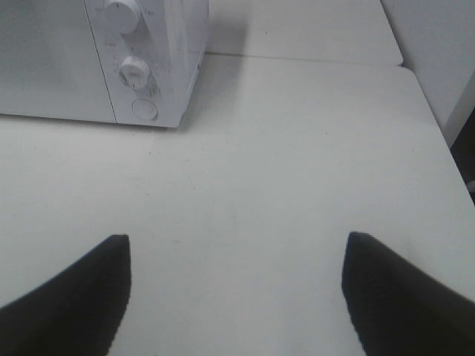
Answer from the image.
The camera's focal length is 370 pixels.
the microwave at (101, 61) along-axis offset from the jaw tips (centimetres)	39.5
offset from gripper axis to the microwave at (101, 61) (centimetres)	left: 16.6, up: 2.4
left-right and up-down from the tool axis to the round knob at (122, 14) (centimetres)	left: 12.0, up: 7.9
the round knob at (122, 14) offset from fingertips along pointing direction (centimetres)	34.6
distance, fingertips to the round button at (144, 109) (centimetres)	43.9
